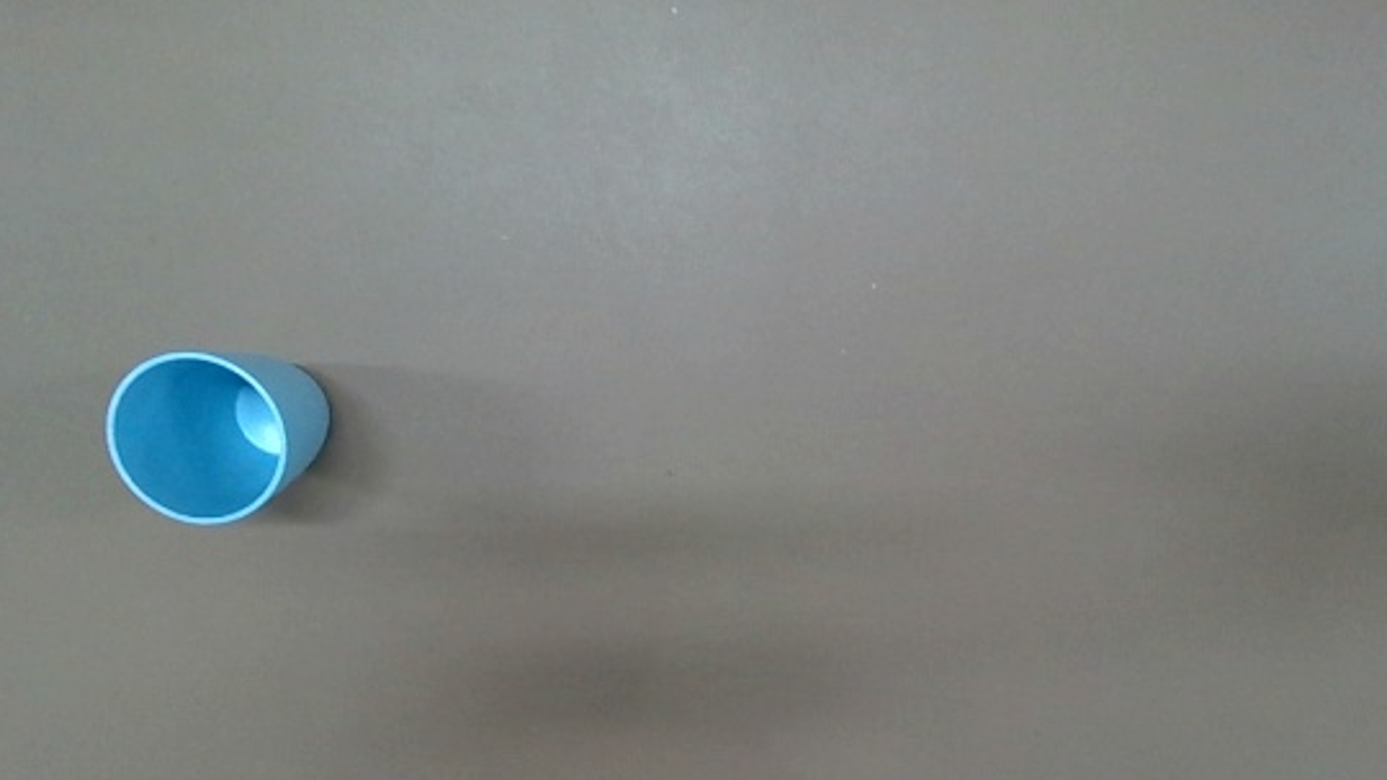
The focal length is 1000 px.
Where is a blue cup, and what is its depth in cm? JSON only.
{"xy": [212, 433], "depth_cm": 51.7}
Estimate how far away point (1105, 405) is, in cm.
57.4
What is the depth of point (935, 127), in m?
0.528
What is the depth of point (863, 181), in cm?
53.4
